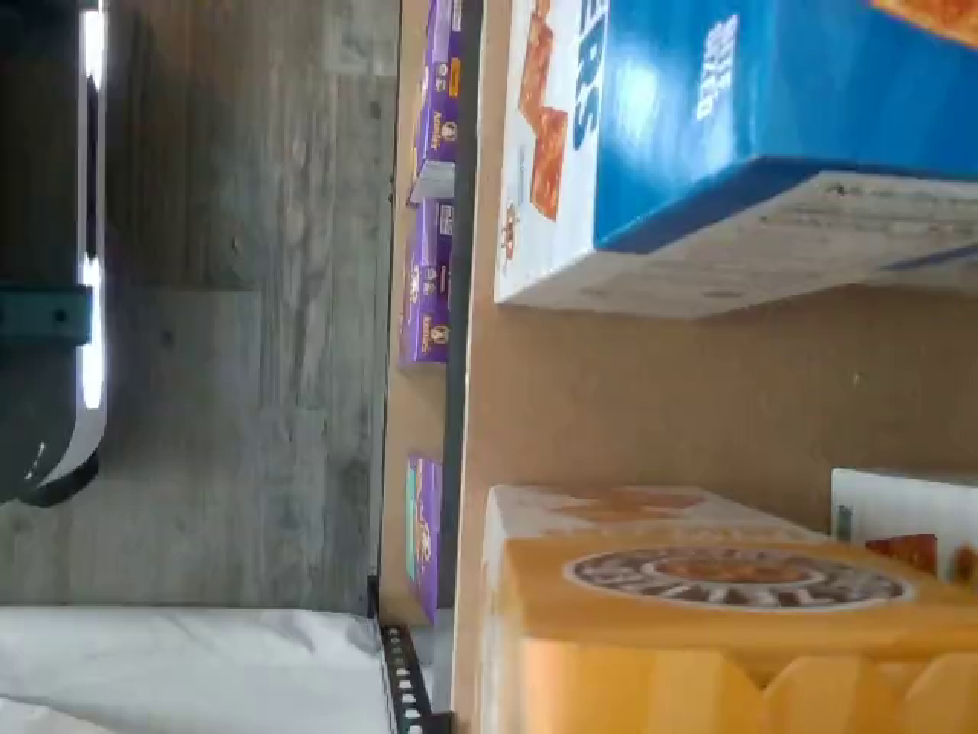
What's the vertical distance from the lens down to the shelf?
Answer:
12.6 inches
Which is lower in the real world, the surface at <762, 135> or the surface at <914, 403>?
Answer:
The surface at <914, 403>
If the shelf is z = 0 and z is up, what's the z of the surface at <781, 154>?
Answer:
8.4 inches
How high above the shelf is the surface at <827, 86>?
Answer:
8.4 inches
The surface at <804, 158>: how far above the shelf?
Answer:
8.4 inches
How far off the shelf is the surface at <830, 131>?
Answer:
8.4 inches
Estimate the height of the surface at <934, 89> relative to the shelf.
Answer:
8.5 inches
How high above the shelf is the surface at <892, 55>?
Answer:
8.5 inches
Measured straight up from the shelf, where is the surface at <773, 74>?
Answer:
8.3 inches
